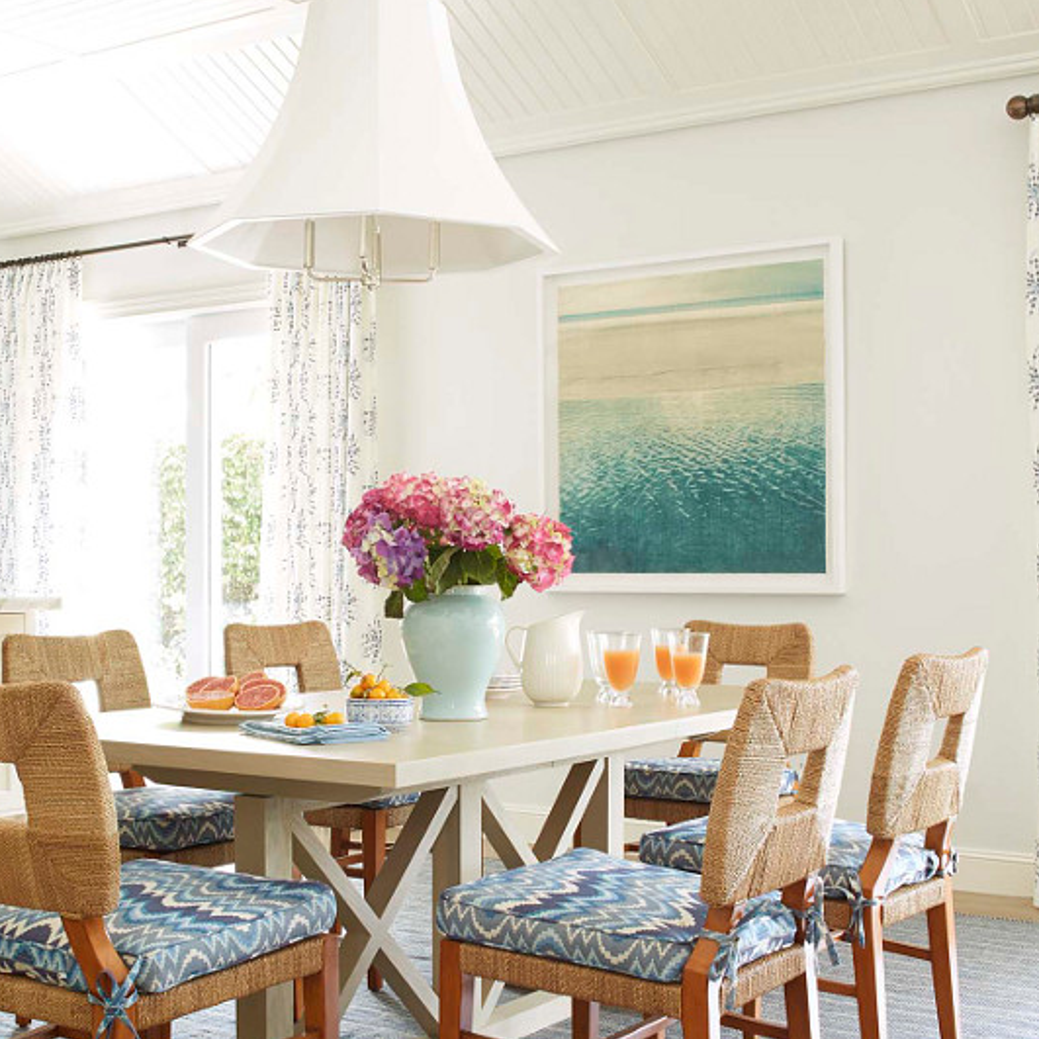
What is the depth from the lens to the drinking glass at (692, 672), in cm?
337.7
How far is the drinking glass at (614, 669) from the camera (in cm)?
329.3
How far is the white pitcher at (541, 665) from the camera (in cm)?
324.2
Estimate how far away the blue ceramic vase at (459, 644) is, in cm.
309.4
